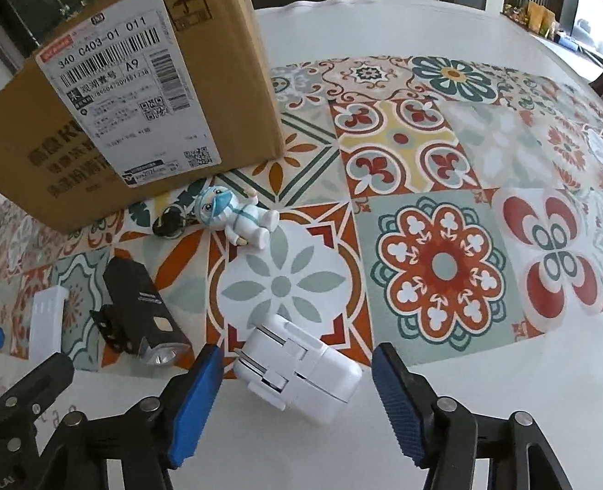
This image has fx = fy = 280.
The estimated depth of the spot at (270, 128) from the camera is 16.7 centimeters.
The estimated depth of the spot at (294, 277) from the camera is 15.5 centimeters.
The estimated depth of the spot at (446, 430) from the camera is 5.6 centimeters.
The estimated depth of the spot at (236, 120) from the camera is 15.5 centimeters.
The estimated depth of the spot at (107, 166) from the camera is 15.6 centimeters.
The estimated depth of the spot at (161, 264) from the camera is 17.4 centimeters.
